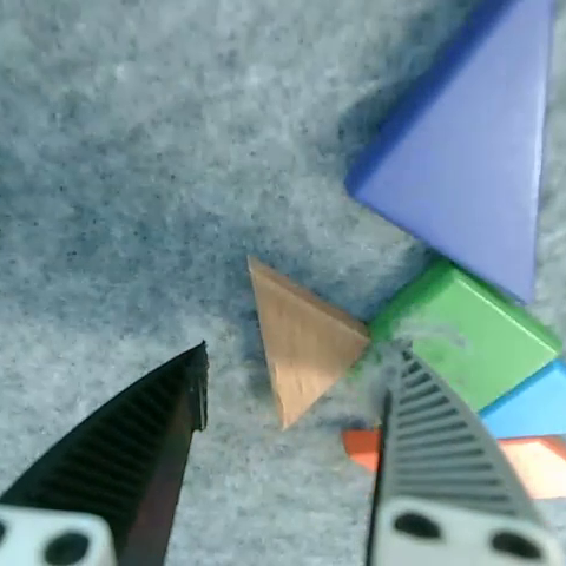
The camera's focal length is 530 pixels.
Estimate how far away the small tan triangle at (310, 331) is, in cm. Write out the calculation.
Actual size ≈ 2.2 cm
Edge pixels: (263, 343), (358, 321)
Size in pixels = √((358 − 263)² + (343 − 321)²) = 98 px
Depth = focal length × actual size ÷ size in pixels = 530 × 2.2 ÷ 98 = 11.9 cm
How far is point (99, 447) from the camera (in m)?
0.10
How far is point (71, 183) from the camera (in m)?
0.11
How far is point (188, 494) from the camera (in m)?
0.16
